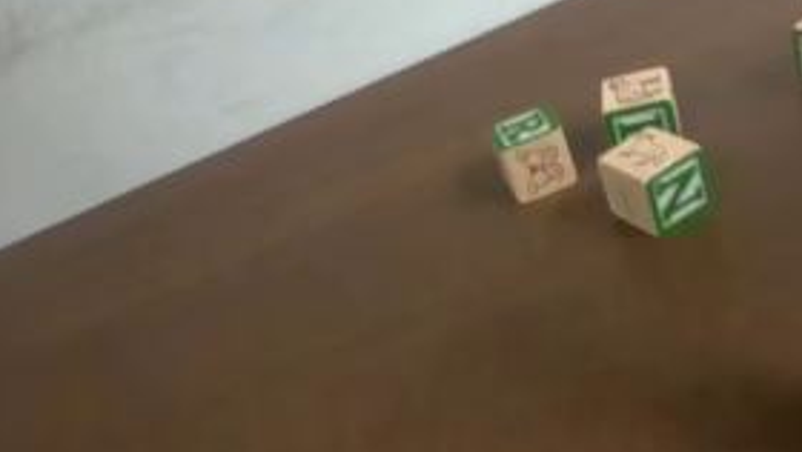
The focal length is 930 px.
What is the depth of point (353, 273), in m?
0.452
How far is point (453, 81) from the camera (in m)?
0.581
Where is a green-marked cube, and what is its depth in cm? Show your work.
Position in the image: (637, 92)
Edges: (602, 113), (673, 99)
Span in the image = √((673 − 602)² + (113 − 99)²) = 72 px
Real span ≈ 3.0 cm
Depth = focal length × real span / span in the image = 930 × 3.0 / 72 = 38.8 cm
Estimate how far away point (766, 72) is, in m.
0.448
